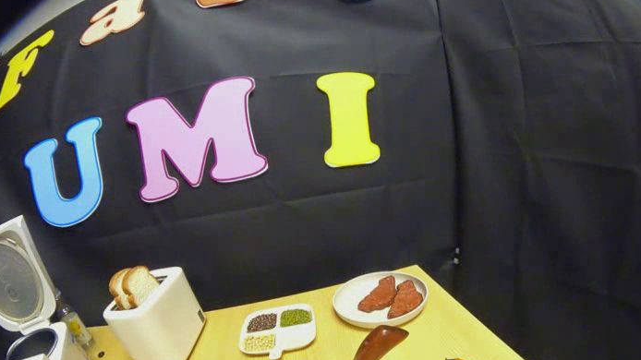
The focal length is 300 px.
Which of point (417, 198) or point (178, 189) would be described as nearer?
point (178, 189)

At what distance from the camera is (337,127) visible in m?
0.83

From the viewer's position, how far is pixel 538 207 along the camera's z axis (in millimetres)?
668

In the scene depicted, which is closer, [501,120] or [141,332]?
[141,332]

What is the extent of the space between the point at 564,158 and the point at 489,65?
41.4cm

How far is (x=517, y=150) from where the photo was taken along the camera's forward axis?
28.57 inches

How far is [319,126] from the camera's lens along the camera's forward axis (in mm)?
819

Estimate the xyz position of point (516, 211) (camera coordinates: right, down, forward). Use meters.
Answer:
(0.570, 0.083, 0.730)

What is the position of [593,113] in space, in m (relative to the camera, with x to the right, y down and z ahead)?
(0.663, -0.249, 0.500)

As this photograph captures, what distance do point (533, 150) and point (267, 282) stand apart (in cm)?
87.4

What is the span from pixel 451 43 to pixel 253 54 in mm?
668

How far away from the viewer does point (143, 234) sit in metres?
0.71

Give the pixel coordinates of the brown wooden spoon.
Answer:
[380,341]

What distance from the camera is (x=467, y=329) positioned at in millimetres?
407

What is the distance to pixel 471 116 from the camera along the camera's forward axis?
33.93 inches

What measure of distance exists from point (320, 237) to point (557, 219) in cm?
67.8

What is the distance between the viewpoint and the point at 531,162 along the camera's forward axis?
0.69m

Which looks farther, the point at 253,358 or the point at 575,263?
the point at 575,263
